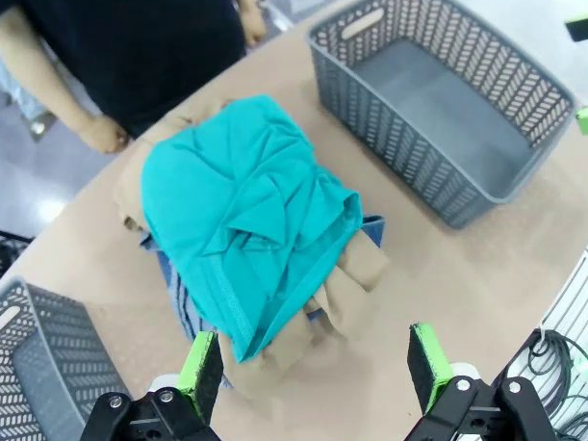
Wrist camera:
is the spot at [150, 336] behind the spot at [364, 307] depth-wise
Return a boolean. true
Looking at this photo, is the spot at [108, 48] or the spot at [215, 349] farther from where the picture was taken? the spot at [108, 48]
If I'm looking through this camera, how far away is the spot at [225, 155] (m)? 0.306 meters
